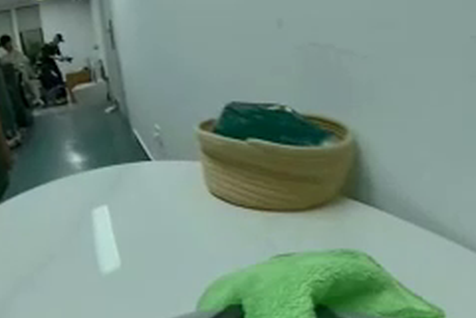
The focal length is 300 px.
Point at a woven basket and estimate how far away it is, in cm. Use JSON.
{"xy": [252, 173], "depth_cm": 36.6}
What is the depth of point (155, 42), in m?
1.256
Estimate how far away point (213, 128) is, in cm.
43.6
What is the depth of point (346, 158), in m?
0.369
